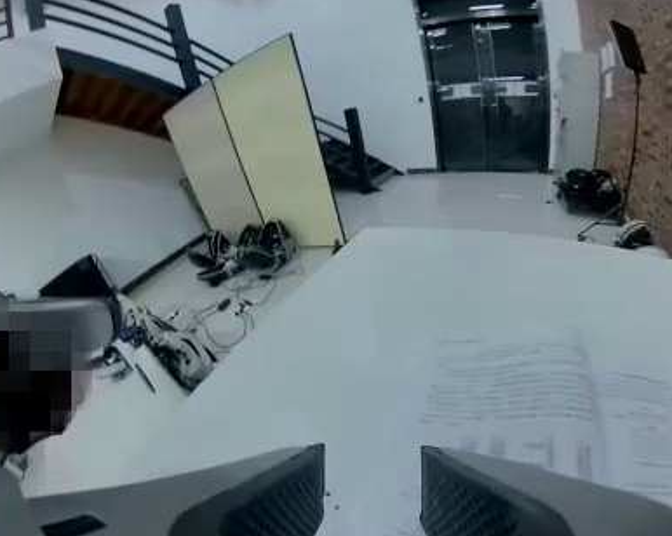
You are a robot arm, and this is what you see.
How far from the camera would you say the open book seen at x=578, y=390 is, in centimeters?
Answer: 15
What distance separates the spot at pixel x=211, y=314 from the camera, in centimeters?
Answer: 207
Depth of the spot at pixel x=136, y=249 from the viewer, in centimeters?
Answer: 346
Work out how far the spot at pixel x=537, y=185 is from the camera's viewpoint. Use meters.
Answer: 3.17
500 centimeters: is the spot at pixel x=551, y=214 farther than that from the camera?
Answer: no
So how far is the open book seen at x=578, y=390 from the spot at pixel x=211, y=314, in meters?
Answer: 2.30
